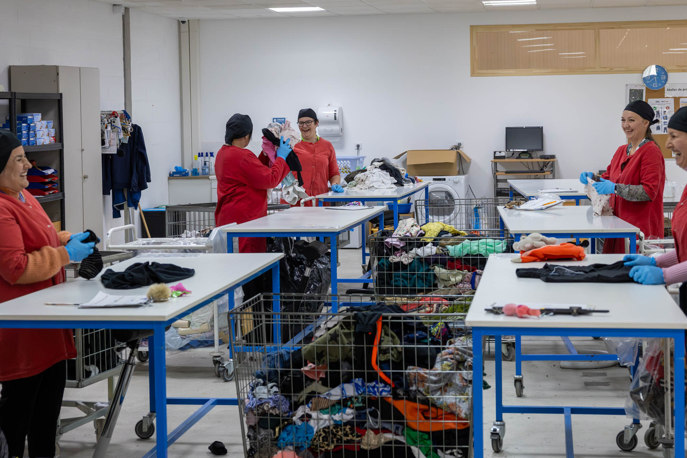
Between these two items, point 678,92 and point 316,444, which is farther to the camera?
point 678,92

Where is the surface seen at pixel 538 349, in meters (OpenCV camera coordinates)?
(1.26, 0.78, 4.73)

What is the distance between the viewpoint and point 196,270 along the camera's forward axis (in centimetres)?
312

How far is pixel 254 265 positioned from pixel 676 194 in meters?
6.17

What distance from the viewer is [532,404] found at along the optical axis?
12.5 ft

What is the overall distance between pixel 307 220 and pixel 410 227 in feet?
2.25

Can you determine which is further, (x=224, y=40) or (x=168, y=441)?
(x=224, y=40)

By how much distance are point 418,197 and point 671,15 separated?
4.02 meters

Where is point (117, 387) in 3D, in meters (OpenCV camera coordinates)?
(-0.92, 0.64, 3.03)

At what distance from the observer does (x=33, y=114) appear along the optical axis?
7.09 metres

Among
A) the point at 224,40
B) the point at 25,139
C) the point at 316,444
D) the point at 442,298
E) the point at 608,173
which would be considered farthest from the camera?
the point at 224,40

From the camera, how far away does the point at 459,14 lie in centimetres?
983

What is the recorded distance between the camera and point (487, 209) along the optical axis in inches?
360

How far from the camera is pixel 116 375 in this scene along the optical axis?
3.64 m

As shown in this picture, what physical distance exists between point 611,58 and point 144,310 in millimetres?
8615

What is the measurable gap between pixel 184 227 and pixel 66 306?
22.0ft

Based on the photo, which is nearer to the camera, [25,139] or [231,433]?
[231,433]

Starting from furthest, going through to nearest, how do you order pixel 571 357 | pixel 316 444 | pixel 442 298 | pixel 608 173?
pixel 608 173 > pixel 571 357 > pixel 442 298 > pixel 316 444

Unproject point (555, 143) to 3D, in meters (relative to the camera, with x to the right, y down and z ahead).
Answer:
(2.85, -1.15, 9.78)

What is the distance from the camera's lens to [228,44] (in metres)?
10.5

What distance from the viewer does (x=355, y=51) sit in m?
10.2

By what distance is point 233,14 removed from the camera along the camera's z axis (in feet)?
32.7

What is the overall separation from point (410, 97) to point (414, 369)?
26.2ft
